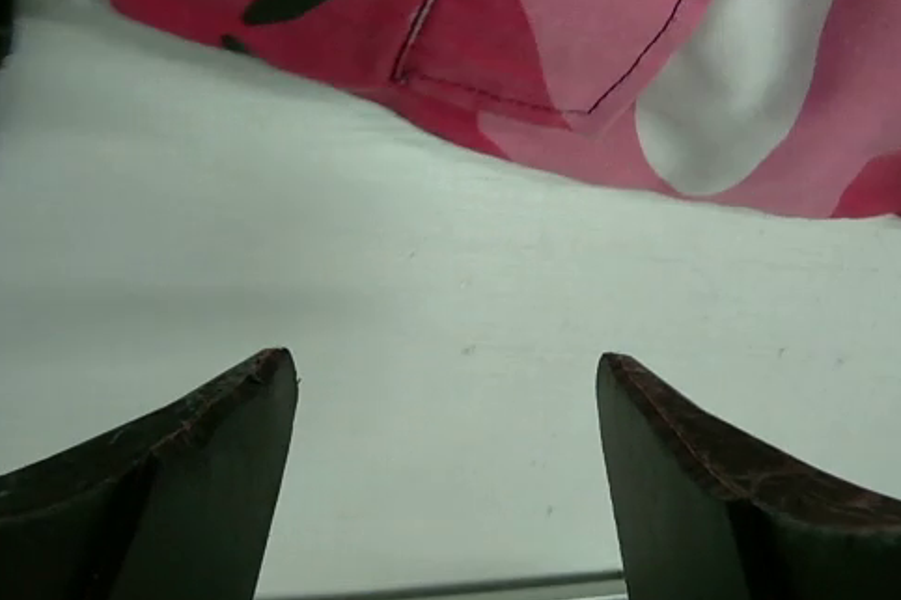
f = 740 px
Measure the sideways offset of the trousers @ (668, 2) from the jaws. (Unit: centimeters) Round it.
The sideways correction needed to align the end effector with the trousers @ (668, 2) is 5 centimeters right.
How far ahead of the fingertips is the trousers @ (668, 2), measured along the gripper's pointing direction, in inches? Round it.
The approach-axis offset between the TCP and the trousers @ (668, 2) is 2 inches.
